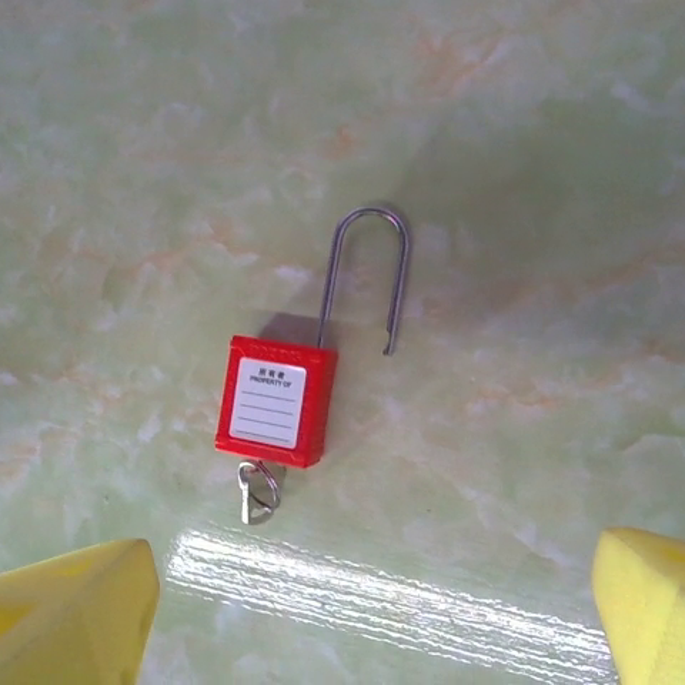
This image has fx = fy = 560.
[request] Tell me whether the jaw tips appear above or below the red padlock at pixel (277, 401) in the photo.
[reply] below
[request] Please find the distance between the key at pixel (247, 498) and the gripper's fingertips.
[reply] 15 cm
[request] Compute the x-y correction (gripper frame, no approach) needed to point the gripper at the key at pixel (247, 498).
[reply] 5 cm to the left / 8 cm down
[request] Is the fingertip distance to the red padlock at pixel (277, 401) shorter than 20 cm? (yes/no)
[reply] yes
